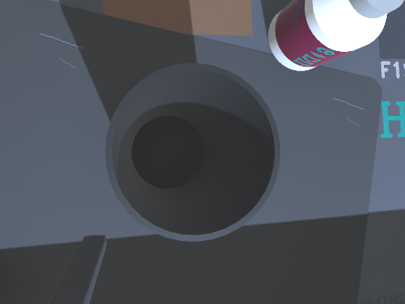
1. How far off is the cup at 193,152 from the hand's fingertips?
About 17.3 cm.
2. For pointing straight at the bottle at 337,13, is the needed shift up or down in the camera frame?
Up.
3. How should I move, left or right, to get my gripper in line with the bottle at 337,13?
Right.
